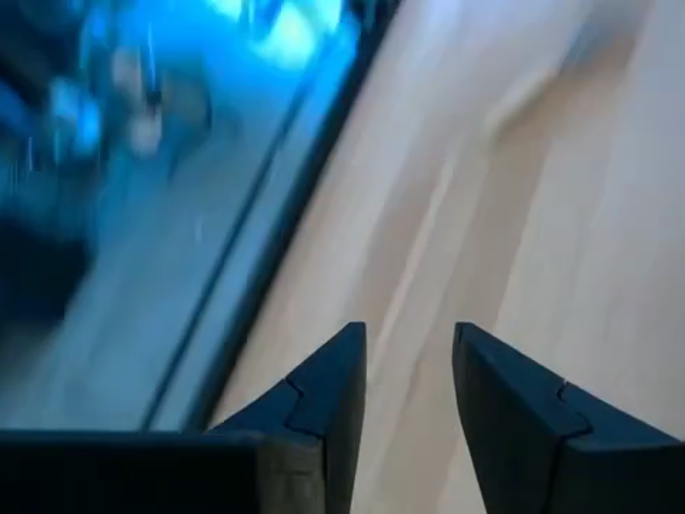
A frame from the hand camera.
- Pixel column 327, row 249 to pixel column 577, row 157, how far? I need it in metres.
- 0.245 metres
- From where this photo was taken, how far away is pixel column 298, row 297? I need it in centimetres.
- 46.9 centimetres
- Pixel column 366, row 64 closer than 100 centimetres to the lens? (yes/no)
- yes
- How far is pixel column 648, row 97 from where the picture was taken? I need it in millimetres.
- 356 millimetres
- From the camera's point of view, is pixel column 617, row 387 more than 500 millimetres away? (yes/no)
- no
